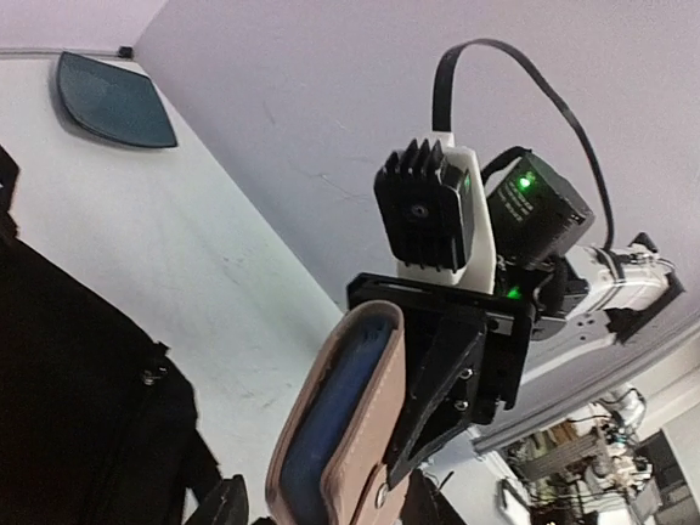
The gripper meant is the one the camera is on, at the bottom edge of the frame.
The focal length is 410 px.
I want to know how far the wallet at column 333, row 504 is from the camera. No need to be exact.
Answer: approx. 0.10m
